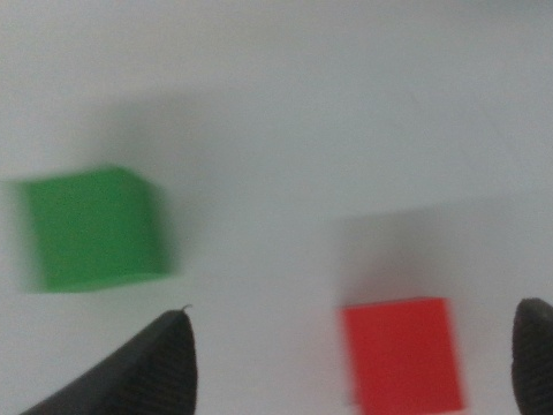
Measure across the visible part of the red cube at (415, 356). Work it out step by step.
True size ≈ 4.8 cm
Edge pixels: (350, 365), (457, 351)
Size in pixels = √((457 − 350)² + (365 − 351)²) = 108 px
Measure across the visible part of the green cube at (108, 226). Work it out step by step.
True size ≈ 7.0 cm
Edge pixels: (31, 241), (164, 217)
Size in pixels = √((164 − 31)² + (241 − 217)²) = 135 px
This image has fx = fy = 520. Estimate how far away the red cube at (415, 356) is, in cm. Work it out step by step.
Distance from the camera = focal length × true size ÷ size in pixels = 520 × 4.8 ÷ 108 = 23.1 cm
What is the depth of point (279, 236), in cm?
28.9
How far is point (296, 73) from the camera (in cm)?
30.3
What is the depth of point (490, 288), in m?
0.288
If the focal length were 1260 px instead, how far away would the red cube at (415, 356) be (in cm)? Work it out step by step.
Distance from the camera = focal length × true size ÷ size in pixels = 1260 × 4.8 ÷ 108 = 56.0 cm
